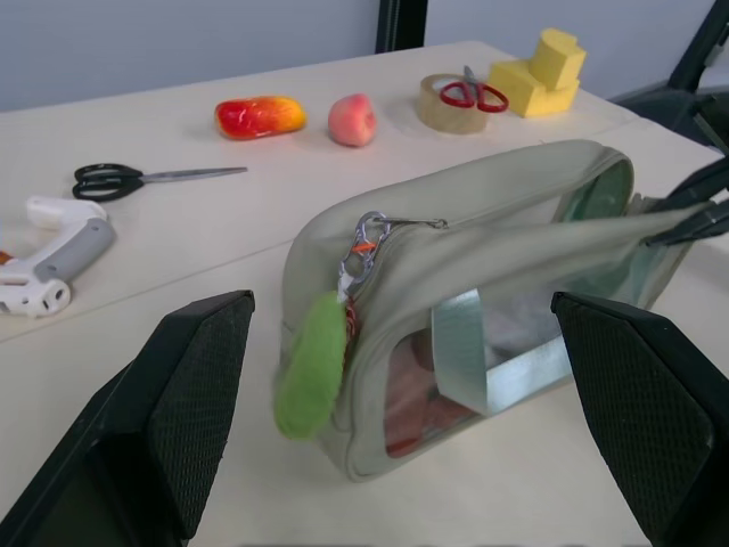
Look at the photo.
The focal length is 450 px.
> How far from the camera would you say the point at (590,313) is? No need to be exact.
About 9 cm.
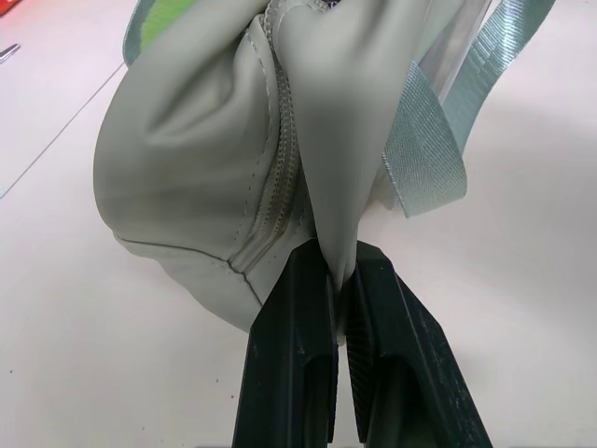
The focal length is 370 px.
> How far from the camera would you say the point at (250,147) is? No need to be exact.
About 9 cm.
